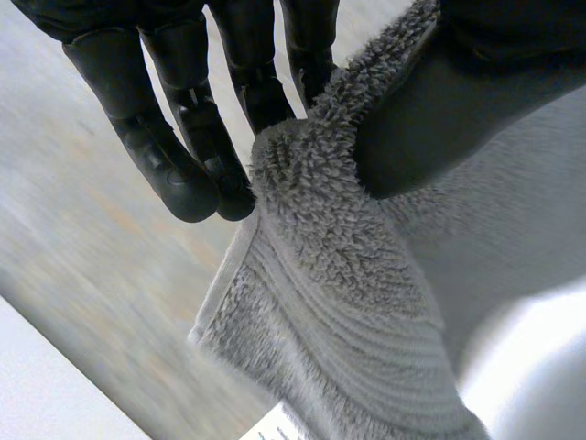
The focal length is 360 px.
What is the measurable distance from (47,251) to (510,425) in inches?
26.90

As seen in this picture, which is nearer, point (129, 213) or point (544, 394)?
point (544, 394)

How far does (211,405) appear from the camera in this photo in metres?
0.552

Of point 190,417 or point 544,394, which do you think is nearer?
point 544,394

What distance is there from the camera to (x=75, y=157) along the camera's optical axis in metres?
0.598

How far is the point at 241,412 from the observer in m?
0.551

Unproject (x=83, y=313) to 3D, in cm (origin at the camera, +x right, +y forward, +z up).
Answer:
(-33.5, 56.9, -14.3)

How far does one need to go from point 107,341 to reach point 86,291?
0.087 m

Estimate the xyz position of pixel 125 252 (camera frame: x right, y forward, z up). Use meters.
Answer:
(-0.271, 0.578, -0.048)

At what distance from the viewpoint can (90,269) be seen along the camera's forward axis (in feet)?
1.890

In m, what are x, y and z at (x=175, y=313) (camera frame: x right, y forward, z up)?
(-0.187, 0.567, -0.144)

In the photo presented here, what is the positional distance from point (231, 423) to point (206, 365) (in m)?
0.095

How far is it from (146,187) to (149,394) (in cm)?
32.7

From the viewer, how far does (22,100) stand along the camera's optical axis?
0.609m

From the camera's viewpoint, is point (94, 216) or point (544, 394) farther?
point (94, 216)

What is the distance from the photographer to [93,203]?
1.929 feet

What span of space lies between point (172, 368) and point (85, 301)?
17.6cm

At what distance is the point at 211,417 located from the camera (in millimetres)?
550

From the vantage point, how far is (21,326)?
1.815ft

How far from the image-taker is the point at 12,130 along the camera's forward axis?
603 mm

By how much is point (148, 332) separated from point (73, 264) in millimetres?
166
